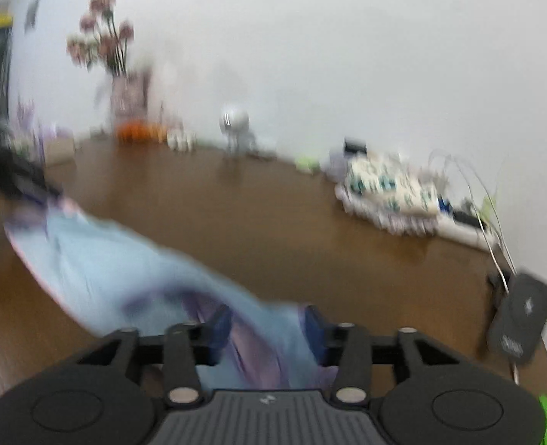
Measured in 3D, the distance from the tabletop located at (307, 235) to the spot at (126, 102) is 88.9 centimeters.
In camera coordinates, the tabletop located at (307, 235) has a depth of 39.8 centimeters.
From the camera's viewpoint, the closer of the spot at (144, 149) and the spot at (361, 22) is the spot at (361, 22).
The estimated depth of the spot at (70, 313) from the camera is 20.9 centimeters.
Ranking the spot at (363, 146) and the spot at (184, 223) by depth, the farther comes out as the spot at (363, 146).
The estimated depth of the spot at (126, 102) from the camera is 88.1 centimeters.
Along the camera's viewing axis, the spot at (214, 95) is 84.1 centimeters out.
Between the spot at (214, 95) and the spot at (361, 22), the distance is 50.4 centimeters.
